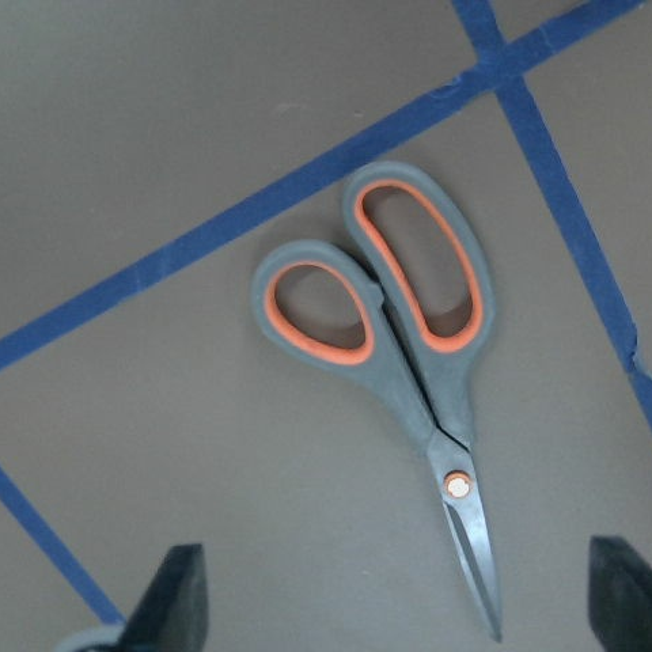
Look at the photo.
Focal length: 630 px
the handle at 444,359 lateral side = right
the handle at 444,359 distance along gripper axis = 6.2 cm
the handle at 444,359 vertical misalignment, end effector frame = 4.1 cm up
